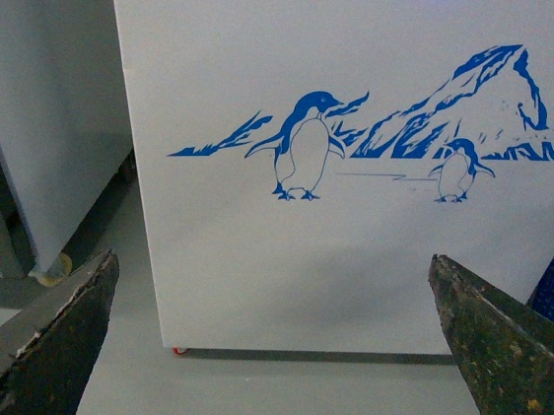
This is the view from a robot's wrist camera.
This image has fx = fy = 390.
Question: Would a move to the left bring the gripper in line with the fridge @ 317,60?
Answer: No.

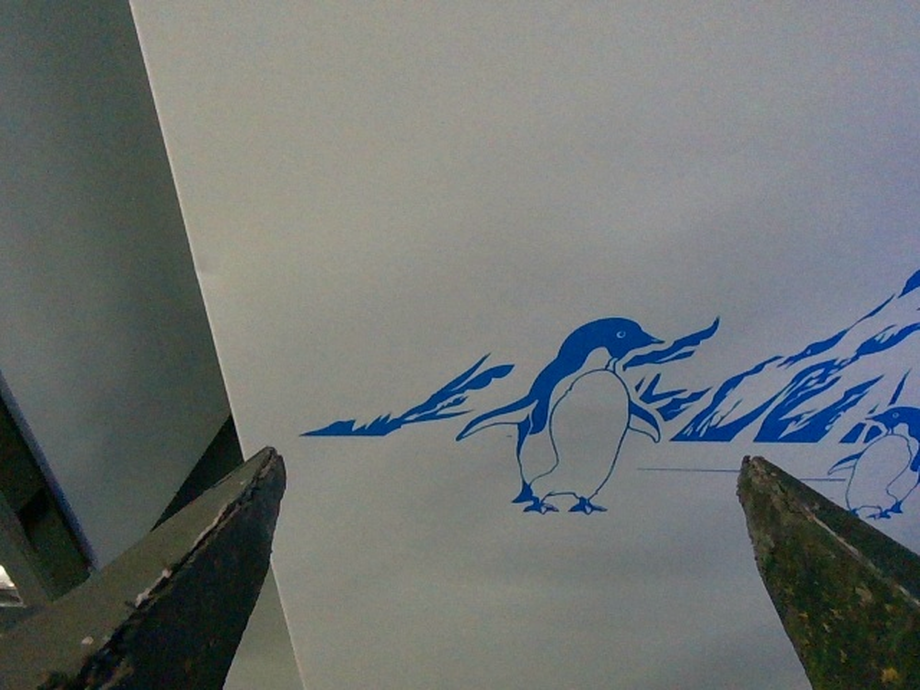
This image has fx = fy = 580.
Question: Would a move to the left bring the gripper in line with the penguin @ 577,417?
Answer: No.

